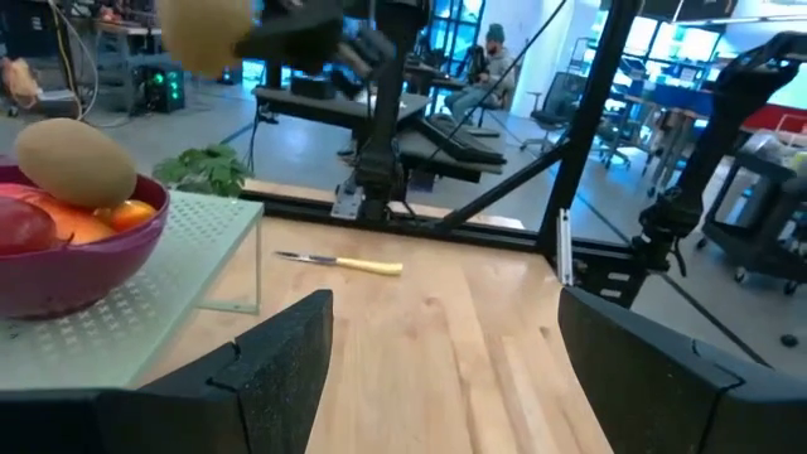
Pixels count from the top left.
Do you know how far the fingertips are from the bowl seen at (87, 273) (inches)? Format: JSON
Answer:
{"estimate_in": 8.9}
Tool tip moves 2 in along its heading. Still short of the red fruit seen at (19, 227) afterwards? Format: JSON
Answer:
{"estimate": true}
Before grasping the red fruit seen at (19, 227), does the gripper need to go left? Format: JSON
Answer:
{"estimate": true}
